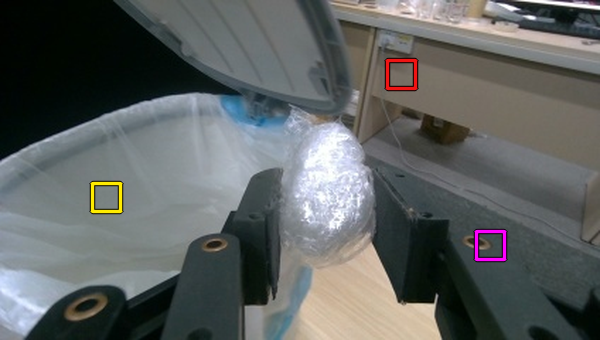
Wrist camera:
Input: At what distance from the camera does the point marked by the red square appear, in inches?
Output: The depth is 58.4in.
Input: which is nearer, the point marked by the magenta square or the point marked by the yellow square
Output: Pretty sure it's the point marked by the magenta square.
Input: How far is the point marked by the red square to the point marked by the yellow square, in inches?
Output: Estimated: 57.8in.
